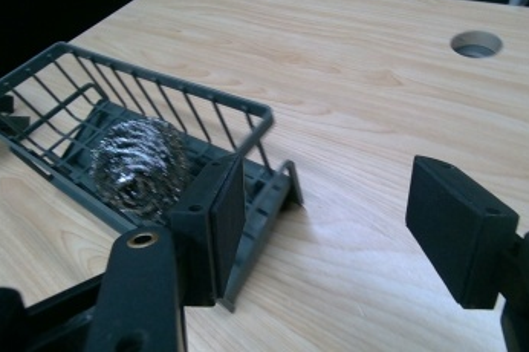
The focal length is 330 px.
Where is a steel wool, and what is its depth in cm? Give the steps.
Location: (138, 167)
Edges: (116, 206), (166, 122)
Size in the image = √((166 - 116)² + (206 - 122)²) = 98 px
Real size ≈ 5.7 cm
Distance = focal length × real size / size in the image = 330 × 5.7 / 98 = 19.2 cm
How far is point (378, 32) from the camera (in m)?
0.386
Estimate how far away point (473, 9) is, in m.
0.384
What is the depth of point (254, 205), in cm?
22.4
